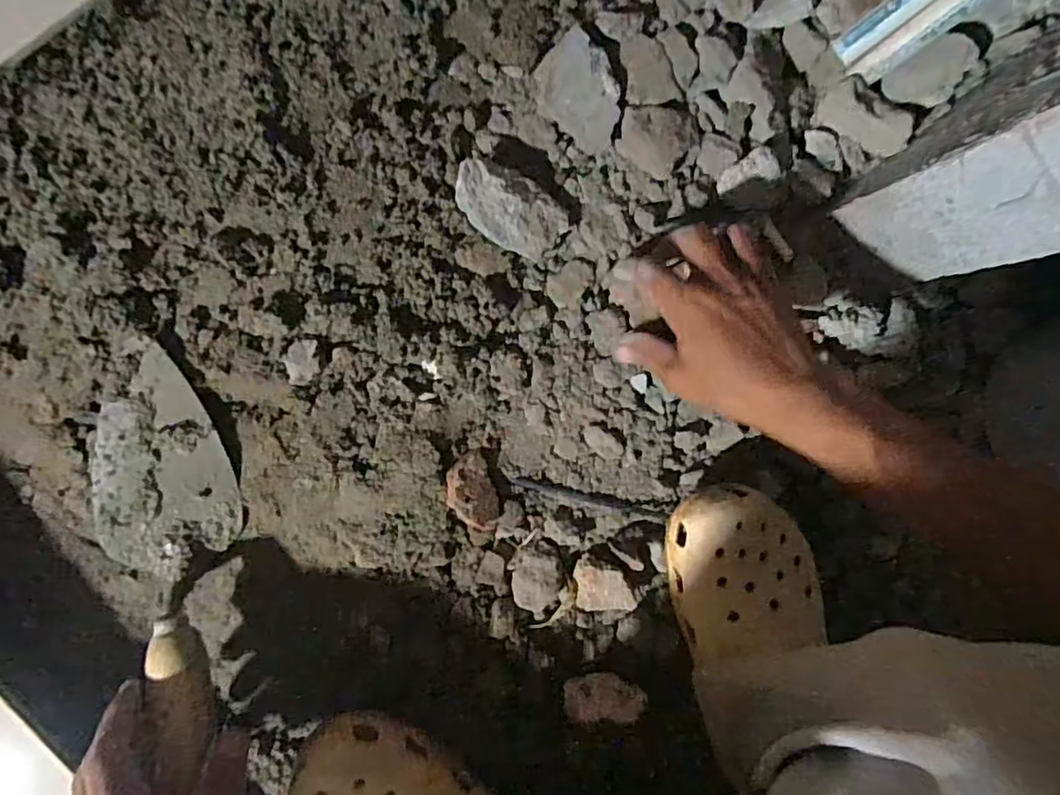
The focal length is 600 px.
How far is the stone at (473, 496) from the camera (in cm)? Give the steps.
Opposite edges: (460, 457), (488, 532)
True size ~ 5.9 cm
Size in the image = sqrt((488 - 460)**2 + (532 - 457)**2) = 80 px
Distance = focal length * true size / size in the image = 600 * 5.9 / 80 = 44.2 cm
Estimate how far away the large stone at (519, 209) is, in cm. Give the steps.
Opposite edges: (459, 166), (560, 242)
True size ~ 9.1 cm
Size in the image = sqrt((560 - 459)**2 + (242 - 166)**2) = 126 px
Distance = focal length * true size / size in the image = 600 * 9.1 / 126 = 43.3 cm
